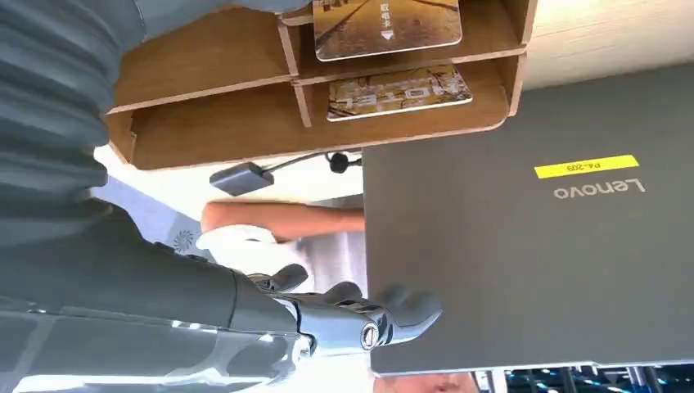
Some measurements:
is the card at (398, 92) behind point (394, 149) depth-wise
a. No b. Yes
a
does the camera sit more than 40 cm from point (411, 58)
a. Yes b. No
b
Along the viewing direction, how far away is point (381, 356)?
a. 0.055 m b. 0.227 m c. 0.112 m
b
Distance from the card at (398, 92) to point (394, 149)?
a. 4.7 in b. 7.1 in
b
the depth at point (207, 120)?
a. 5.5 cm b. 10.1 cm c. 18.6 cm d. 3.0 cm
c
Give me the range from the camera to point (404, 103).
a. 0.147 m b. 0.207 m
a
